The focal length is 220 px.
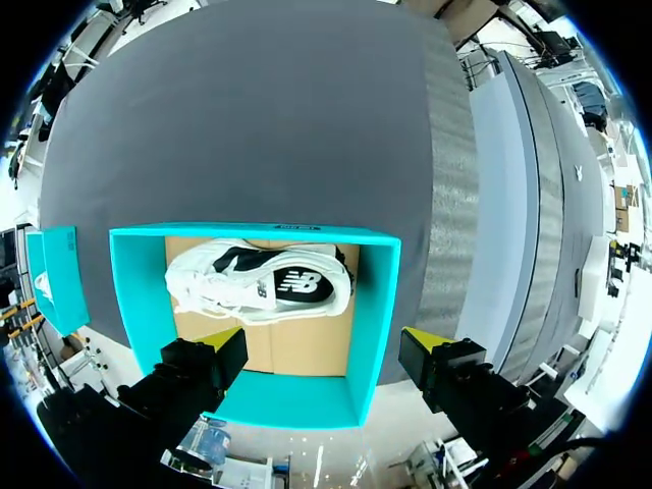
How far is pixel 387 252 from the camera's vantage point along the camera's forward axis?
22.7 centimetres

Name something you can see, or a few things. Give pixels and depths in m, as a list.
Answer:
- white shoe (260, 288): 0.251 m
- teal shoebox (373, 306): 0.263 m

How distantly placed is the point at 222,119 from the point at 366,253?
1.095ft

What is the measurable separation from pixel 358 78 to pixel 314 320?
0.45 metres

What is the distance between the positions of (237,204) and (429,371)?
335 mm

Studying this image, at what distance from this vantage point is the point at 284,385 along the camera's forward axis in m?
0.34

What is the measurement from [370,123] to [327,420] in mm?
495

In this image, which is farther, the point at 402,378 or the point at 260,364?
the point at 402,378

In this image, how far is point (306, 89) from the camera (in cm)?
29.9

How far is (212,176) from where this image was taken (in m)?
0.31

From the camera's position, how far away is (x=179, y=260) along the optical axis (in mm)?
267

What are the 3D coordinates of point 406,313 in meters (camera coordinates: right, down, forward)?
(0.156, 0.120, 0.373)

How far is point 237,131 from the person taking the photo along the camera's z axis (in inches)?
11.96

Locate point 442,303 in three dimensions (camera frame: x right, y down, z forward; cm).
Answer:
(24.0, 10.9, 38.1)

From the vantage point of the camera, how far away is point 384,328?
0.22 metres

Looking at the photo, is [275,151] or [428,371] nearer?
[428,371]

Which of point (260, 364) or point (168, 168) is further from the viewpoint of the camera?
point (260, 364)

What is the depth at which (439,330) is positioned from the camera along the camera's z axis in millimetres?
392
